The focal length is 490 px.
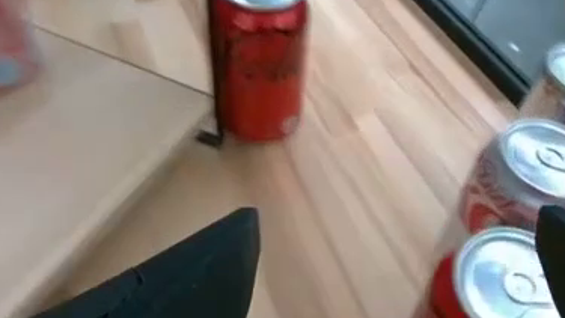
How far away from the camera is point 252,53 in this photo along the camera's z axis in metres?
0.33

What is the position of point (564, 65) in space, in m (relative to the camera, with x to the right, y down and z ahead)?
(0.165, -0.054, 0.262)

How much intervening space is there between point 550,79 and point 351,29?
0.898 ft

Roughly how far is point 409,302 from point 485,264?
0.407 ft

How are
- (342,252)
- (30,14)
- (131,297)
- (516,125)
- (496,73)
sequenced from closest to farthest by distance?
(131,297) → (516,125) → (342,252) → (496,73) → (30,14)

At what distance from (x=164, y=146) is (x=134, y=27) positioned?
0.686 feet

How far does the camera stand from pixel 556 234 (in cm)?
9.1

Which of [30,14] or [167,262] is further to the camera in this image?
[30,14]

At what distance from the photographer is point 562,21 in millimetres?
1984

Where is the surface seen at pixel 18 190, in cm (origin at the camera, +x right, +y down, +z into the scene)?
(-14.9, 1.8, 30.7)

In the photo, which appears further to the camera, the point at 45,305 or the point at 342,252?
the point at 342,252

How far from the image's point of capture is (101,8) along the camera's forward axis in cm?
51.3

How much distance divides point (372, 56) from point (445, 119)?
10.3 cm

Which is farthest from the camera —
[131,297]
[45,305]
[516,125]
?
[45,305]

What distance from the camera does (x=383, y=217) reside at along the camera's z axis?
13.78 inches

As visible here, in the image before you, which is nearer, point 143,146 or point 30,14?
point 143,146

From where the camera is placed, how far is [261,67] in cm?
33.3

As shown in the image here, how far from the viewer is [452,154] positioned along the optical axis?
1.282 feet

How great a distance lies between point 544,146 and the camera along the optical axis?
23.7 cm

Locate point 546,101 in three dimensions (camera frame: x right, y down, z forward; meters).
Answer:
(0.154, -0.033, 0.265)

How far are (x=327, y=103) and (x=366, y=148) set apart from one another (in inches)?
2.39

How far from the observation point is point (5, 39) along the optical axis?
333 mm

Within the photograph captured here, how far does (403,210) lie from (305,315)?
0.11 metres
